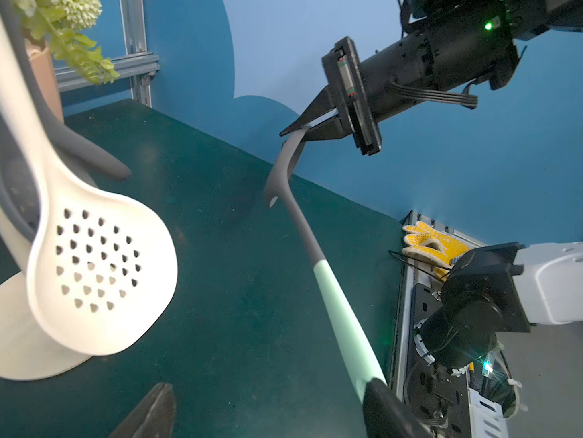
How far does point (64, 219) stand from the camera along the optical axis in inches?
6.33

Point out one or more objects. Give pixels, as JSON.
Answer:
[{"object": "skimmer", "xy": [305, 238]}]

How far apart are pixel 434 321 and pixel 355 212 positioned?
247 millimetres

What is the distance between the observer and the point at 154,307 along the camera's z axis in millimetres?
211

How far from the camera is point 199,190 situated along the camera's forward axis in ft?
1.52

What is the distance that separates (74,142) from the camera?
0.662ft

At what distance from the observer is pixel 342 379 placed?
12.13 inches

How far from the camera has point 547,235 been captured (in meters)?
0.56

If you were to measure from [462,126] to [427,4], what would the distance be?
0.33 meters

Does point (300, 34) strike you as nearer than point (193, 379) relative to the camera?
No

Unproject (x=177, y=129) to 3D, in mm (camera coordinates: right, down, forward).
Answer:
(-254, -183, 586)

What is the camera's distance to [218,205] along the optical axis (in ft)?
1.48

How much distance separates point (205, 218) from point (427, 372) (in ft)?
1.18

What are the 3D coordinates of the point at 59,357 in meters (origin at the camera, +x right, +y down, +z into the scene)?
(-0.224, 0.124, 0.234)

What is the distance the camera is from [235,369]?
0.916 ft

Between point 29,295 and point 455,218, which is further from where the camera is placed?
point 455,218

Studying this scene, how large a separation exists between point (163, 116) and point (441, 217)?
64.9cm

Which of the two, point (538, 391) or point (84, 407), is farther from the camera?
point (538, 391)
